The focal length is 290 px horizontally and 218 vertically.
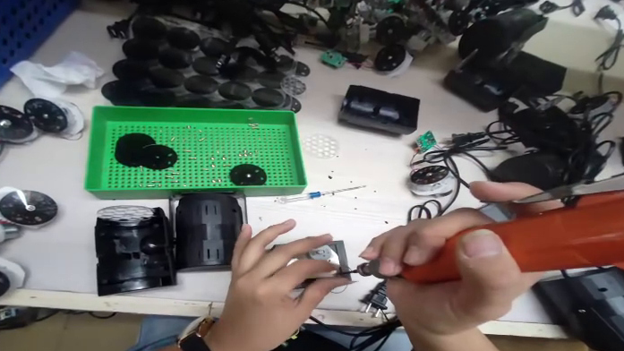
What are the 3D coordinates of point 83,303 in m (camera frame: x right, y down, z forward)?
(-0.232, 0.166, 0.239)

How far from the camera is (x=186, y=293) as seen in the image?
0.873 ft

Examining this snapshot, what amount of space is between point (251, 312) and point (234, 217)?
151 mm

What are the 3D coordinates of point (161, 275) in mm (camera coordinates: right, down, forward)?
(-144, 123, 243)

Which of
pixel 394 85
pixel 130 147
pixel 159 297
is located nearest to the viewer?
pixel 159 297

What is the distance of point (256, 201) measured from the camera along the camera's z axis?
1.189 feet

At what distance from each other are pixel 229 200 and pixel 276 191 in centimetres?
6.4

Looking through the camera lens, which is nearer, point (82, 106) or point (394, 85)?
point (82, 106)

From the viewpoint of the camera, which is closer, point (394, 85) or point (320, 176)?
point (320, 176)

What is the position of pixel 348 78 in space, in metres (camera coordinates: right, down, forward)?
(0.054, -0.197, 0.541)

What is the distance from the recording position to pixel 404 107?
1.655ft

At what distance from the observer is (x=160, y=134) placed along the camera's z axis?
38.7 cm

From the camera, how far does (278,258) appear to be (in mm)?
212

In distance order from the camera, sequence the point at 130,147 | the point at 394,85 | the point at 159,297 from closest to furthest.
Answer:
the point at 159,297, the point at 130,147, the point at 394,85

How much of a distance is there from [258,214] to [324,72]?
1.118ft

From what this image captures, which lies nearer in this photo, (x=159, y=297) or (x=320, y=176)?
(x=159, y=297)

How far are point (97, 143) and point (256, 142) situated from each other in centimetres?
19.2

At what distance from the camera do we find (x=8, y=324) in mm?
678

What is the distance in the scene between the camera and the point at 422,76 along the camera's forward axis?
58.8 cm

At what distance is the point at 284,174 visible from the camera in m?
0.387

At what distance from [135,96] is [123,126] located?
7.2 cm

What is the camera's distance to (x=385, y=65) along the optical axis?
1.813 ft

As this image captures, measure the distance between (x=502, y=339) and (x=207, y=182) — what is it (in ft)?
1.938
